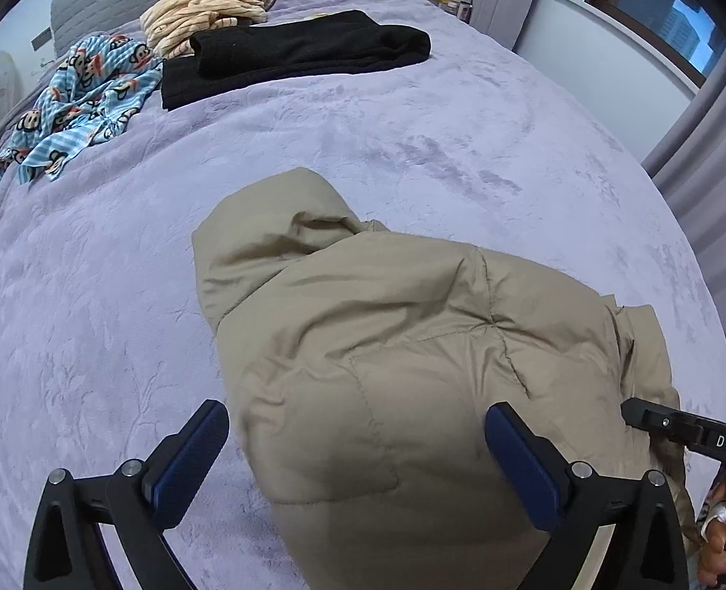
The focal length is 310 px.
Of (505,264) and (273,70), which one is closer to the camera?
(505,264)

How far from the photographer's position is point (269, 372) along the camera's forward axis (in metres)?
0.124

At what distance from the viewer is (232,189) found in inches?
10.90

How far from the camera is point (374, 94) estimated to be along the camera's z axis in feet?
1.218

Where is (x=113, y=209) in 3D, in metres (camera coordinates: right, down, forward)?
(-0.281, -0.103, 0.257)

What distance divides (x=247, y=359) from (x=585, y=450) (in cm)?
17.9

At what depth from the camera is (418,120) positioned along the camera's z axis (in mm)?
350

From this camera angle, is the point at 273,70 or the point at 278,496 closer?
the point at 278,496

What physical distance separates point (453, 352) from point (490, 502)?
67mm

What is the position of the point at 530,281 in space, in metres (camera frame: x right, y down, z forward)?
(0.090, -0.008, 0.149)

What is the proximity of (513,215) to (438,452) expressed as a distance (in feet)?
0.881

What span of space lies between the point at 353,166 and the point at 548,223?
22.1 cm

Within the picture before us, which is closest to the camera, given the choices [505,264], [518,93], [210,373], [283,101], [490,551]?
[490,551]

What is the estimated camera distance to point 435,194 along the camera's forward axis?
0.293 meters

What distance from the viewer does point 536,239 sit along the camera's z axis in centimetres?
27.8

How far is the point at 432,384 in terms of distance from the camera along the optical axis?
118 mm

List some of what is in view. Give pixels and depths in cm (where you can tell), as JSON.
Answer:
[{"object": "lavender blanket", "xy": [102, 322], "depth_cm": 19.4}, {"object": "cream striped garment", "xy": [202, 13]}, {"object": "blue monkey-print garment", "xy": [72, 107]}, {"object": "beige puffer jacket", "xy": [401, 352], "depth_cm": 12.6}, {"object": "folded black garment", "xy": [292, 54], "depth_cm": 39.3}]

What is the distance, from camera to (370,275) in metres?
0.135
